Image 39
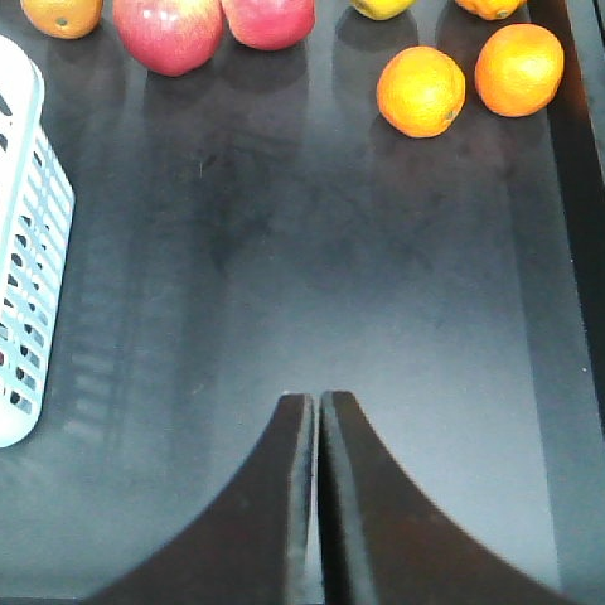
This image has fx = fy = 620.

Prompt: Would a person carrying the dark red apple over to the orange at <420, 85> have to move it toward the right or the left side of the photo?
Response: right

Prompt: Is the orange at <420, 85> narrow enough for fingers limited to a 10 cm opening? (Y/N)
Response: Y

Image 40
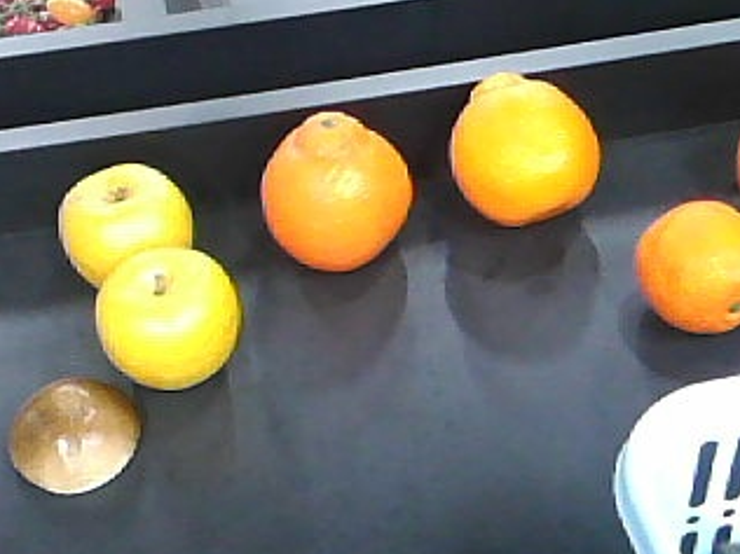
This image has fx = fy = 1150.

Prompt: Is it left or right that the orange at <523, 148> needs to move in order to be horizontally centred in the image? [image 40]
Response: left

